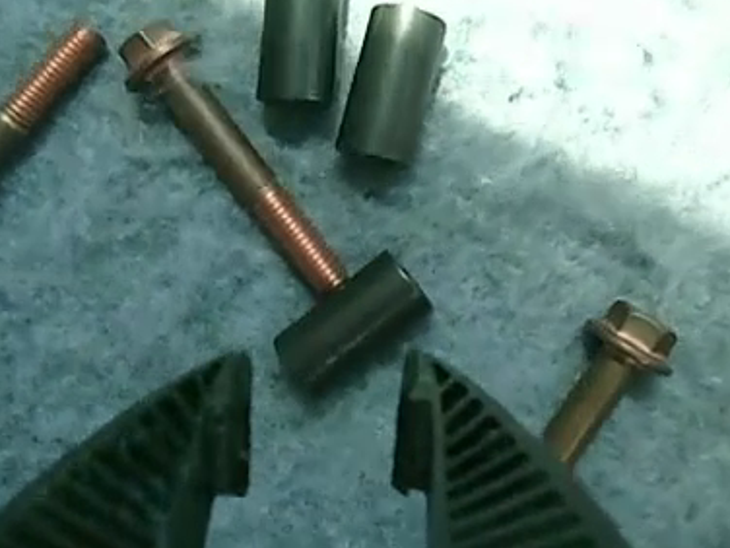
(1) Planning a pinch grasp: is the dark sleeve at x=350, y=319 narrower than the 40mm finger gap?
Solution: Yes
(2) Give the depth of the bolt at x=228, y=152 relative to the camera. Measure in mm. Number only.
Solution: 202
